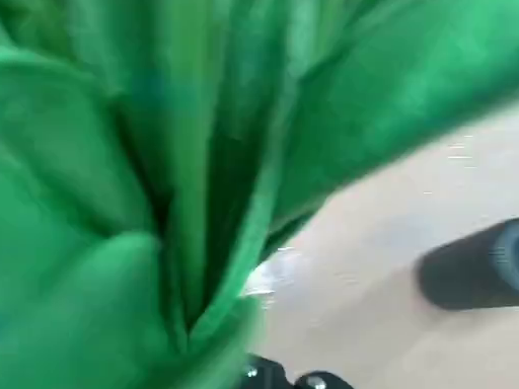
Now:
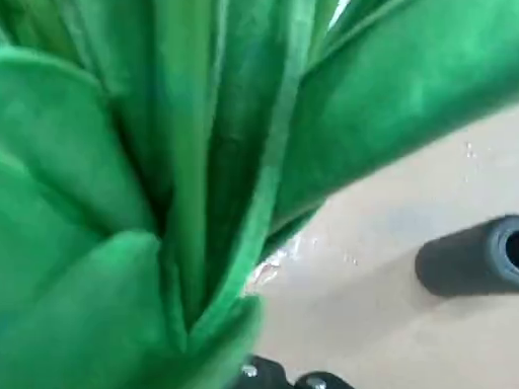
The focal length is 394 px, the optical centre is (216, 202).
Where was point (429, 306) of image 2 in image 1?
[433, 322]
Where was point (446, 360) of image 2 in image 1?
[457, 384]
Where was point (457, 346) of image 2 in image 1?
[467, 368]
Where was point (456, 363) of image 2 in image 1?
[469, 386]
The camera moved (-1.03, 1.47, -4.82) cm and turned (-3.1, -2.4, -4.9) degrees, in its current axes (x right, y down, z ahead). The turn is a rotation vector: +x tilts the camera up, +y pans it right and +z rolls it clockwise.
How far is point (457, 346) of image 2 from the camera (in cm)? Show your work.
In image 1: (467, 368)
Lens distortion: small
Corrected for the turn = (467, 368) rotated by (3.1, 2.4, 4.9) degrees = (470, 369)
Shift in y = 369 - 346 = 23 px
Pixels from centre = 369 - 202 = 167 px
Depth = (focal length × move down - pixels from centre × move ahead) / shift = (394 × 1.47 - 167 × (-4.82)) / 23 = (579.18 - (-804.94)) / 23 = 1384.12 / 23 = 60.2 cm
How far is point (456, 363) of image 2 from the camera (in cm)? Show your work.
In image 1: (469, 386)
Lens distortion: small
Corrected for the turn = (469, 386) rotated by (3.1, 2.4, 4.9) degrees = (470, 387)
Shift in y = 387 - 363 = 24 px
Pixels from centre = 387 - 202 = 185 px
Depth = (focal length × move down - pixels from centre × move ahead) / shift = (394 × 1.47 - 185 × (-4.82)) / 24 = (579.18 - (-891.7)) / 24 = 1470.88 / 24 = 61.3 cm
